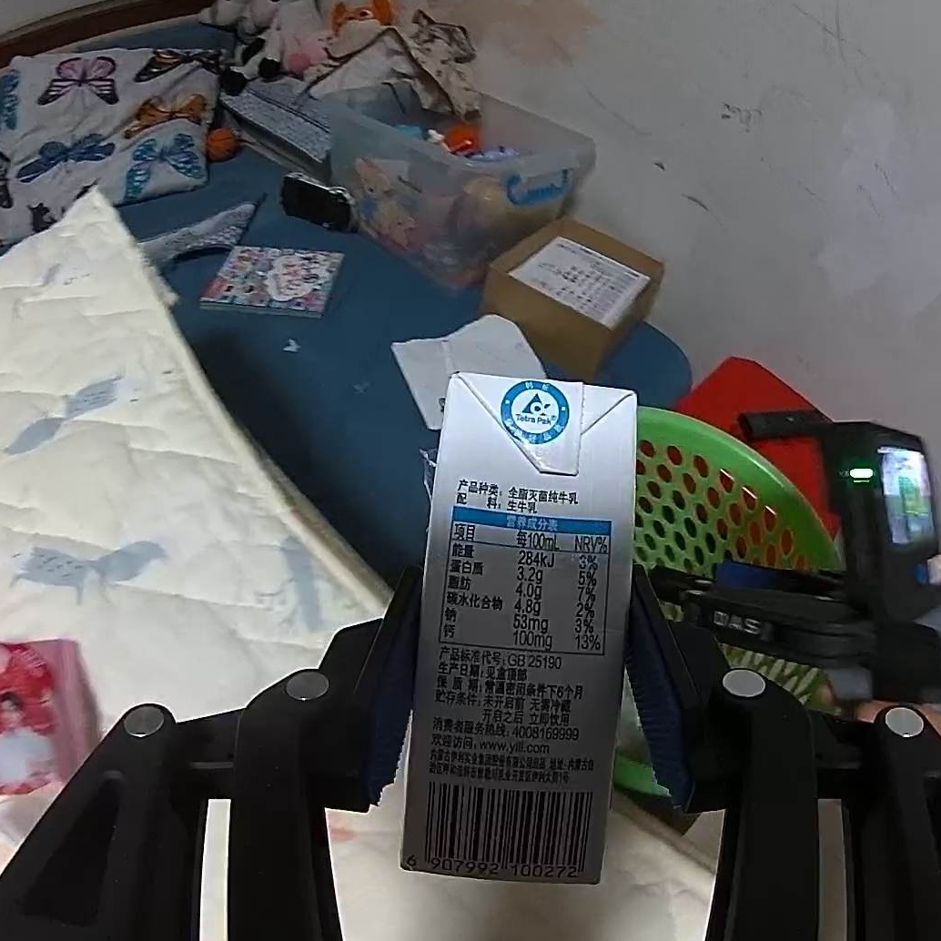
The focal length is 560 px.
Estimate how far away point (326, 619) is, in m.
0.224
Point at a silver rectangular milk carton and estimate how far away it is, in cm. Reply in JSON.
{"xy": [521, 621], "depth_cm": 10.1}
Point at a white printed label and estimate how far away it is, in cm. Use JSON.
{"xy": [575, 288], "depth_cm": 88.7}
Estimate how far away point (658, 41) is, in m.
0.715
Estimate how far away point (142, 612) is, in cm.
20.2
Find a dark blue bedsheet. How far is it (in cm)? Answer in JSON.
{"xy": [312, 376], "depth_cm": 73.1}
